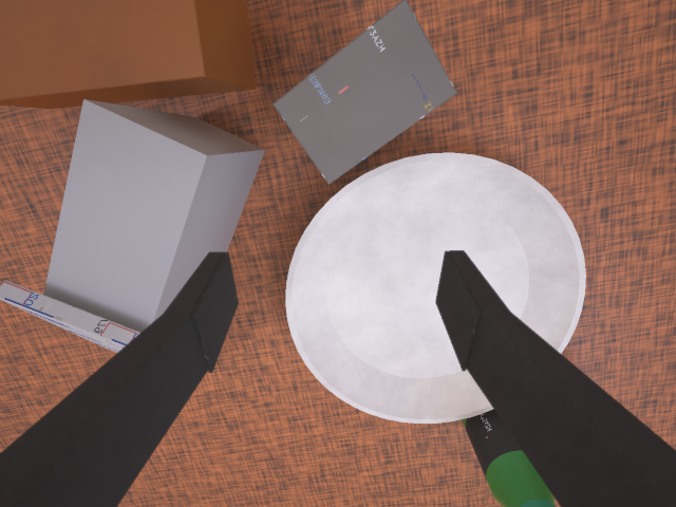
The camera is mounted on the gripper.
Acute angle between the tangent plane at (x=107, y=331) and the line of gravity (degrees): 45
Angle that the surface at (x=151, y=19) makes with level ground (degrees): 16
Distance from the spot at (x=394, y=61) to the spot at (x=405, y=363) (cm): 25.6
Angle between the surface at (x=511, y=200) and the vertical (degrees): 51
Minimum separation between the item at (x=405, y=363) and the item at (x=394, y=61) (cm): 1.3
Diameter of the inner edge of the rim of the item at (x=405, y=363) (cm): 22.9
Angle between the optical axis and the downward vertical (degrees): 18
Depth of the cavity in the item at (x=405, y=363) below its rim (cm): 2.3
